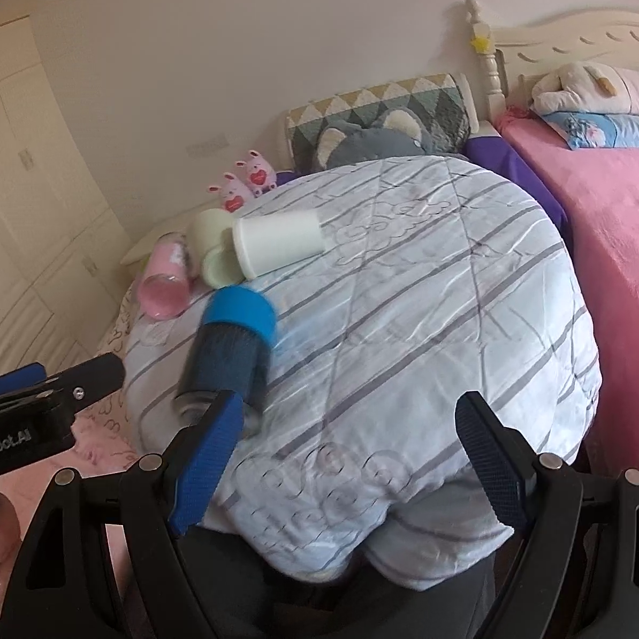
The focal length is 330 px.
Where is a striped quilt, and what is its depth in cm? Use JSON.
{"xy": [444, 287], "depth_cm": 27.1}
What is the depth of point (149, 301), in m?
0.36
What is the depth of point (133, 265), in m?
1.53
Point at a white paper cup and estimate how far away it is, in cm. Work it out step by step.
Pixel: (272, 241)
Endpoints: (235, 251), (321, 232)
Apparent size = √((321 - 235)² + (251 - 232)²) = 88 px
Physical size ≈ 9.5 cm
Depth = focal length · physical size / apparent size = 330 · 9.5 / 88 = 35.6 cm
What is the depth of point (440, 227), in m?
0.34
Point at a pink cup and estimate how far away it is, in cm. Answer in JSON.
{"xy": [165, 282], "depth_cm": 35.2}
